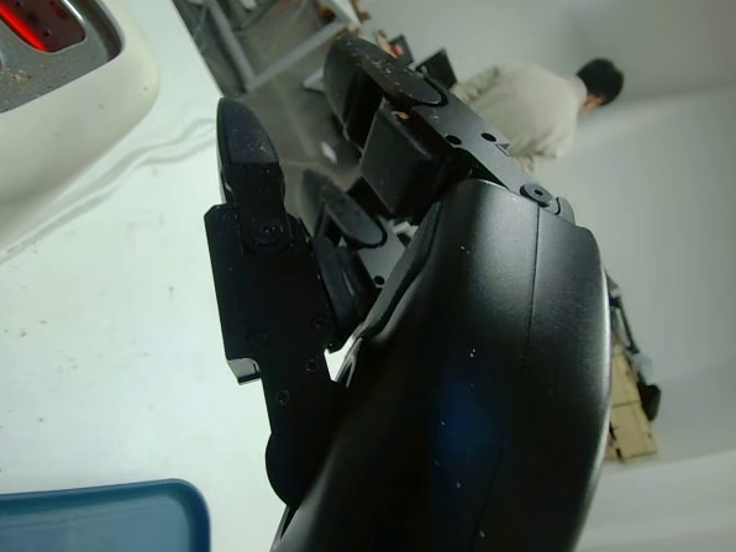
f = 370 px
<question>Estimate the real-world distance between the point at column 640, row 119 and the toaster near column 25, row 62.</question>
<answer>The distance is about 4.01 m.</answer>
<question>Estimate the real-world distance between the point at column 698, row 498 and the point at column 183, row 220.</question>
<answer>The distance is about 4.53 m.</answer>
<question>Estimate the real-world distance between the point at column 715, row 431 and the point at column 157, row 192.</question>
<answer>The distance is about 4.60 m.</answer>
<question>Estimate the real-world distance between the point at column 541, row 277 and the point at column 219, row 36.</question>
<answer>The distance is about 2.77 m.</answer>
